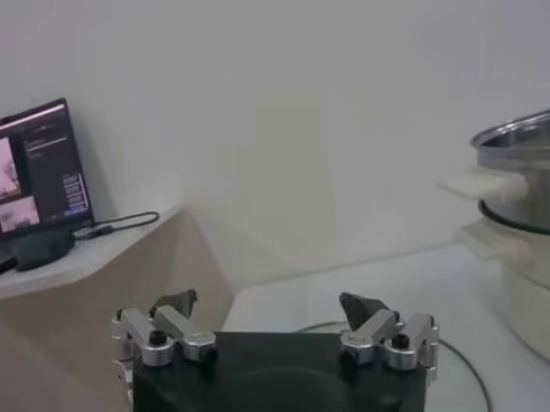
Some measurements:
Depth to the spot at pixel (50, 22), please. Roughly is fine.

28 inches

Depth to the spot at pixel (370, 218), please. Roughly is fine.

27 inches

Depth to the spot at pixel (412, 232), please. Roughly is fine.

27 inches

Depth to the spot at pixel (259, 67), please. Roughly is fine.

26 inches

Depth to the spot at pixel (510, 114), please. Roughly is fine.

25 inches

Depth to the spot at pixel (131, 152), please. Roughly is fine.

29 inches

Could you estimate how far the spot at pixel (493, 251) is from the camera? Roughly is fine.

14 inches

